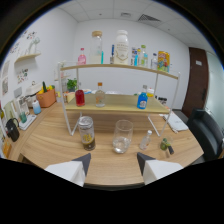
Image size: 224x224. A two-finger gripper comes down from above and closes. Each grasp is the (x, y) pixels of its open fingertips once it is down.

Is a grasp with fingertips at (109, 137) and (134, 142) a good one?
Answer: No

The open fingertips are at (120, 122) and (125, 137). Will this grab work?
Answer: No

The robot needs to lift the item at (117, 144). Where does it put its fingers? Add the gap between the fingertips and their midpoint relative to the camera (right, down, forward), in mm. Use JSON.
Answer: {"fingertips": [[112, 130], [134, 133]], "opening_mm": 83, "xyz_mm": [41, 70, 306]}

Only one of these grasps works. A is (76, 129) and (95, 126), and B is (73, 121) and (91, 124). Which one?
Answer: A

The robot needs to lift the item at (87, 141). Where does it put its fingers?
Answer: [[77, 124], [96, 128]]

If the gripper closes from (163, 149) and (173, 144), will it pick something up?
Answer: Yes

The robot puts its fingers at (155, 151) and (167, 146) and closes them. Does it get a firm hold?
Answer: No

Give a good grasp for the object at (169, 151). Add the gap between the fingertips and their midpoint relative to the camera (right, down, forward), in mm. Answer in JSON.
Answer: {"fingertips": [[165, 151], [172, 145]], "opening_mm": 70, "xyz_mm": [270, 169, 319]}

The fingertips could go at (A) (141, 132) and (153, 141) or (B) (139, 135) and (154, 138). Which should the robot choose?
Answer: B

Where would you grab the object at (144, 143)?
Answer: [[140, 136], [154, 139]]

